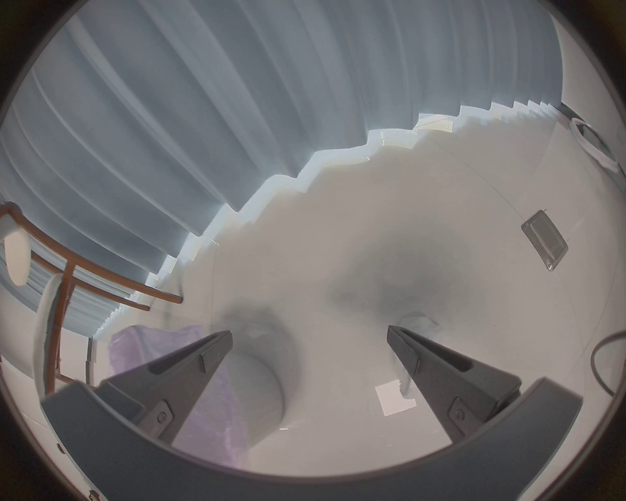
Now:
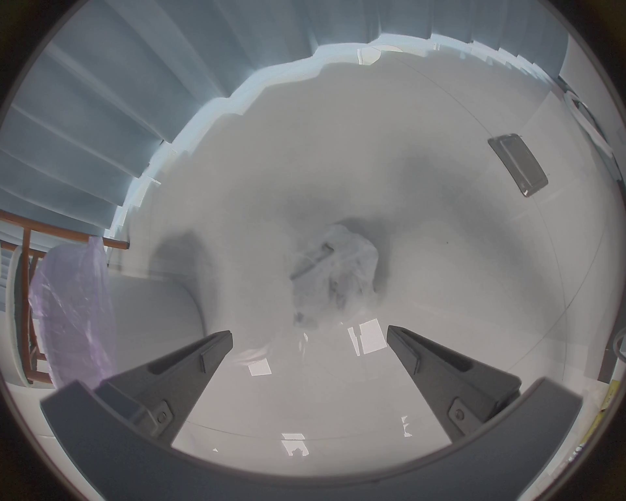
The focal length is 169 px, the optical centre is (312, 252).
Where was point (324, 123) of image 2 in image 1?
[390, 218]
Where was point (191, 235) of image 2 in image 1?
[265, 310]
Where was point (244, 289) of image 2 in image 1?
[327, 367]
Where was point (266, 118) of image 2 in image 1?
[333, 205]
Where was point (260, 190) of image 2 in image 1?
[340, 279]
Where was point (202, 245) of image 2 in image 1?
[280, 322]
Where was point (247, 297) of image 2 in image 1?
[331, 373]
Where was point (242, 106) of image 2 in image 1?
[303, 185]
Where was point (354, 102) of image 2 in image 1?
[412, 197]
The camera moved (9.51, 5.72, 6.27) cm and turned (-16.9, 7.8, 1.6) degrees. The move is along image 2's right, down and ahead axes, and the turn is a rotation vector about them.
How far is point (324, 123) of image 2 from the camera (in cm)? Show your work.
Same point in image 1: (390, 218)
Lens distortion: too large to triangulate
Depth ~ 25.7 cm
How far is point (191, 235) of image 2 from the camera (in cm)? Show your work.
Same point in image 1: (265, 310)
Lens distortion: too large to triangulate
Depth ~ 29.4 cm
